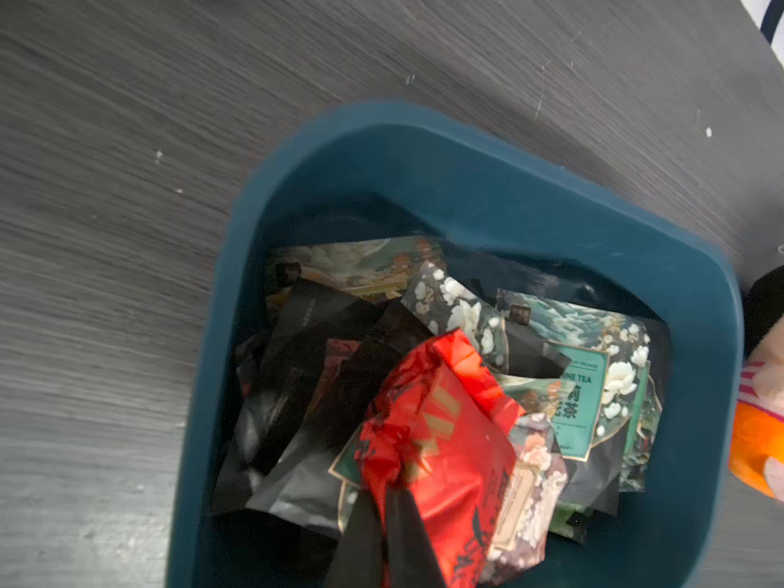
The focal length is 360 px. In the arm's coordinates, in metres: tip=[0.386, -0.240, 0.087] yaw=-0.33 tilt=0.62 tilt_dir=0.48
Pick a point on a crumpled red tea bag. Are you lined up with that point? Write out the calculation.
Crumpled red tea bag: pixel (444, 434)
Where the gripper would land if lowered vertically: (353, 488)
Error right in the picture ≈ 0.015 m
Error up in the picture ≈ 0.021 m
Picture right, in the arm's axes = (cos(yaw), sin(yaw)) = (cos(-0.33), sin(-0.33)) = (0.946, -0.324)
Picture up, in the arm's axes = (-sin(yaw), cos(yaw)) = (0.324, 0.946)
Move = error right · picture right + error up · picture up = 0.015 · (0.946, -0.324) + 0.021 · (0.324, 0.946) = (0.021, 0.015) m
New position = tip + move = (0.386, -0.240) + (0.021, 0.015) = (0.407, -0.225) m
Distance to move = √(0.021² + 0.015²) = 0.026 m
Lined up (within 0.02 m)? 0.026 ≥ 0.02, so no
